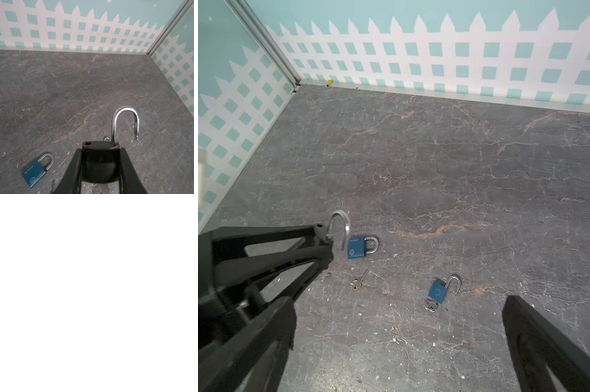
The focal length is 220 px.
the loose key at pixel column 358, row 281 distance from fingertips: 347 mm.
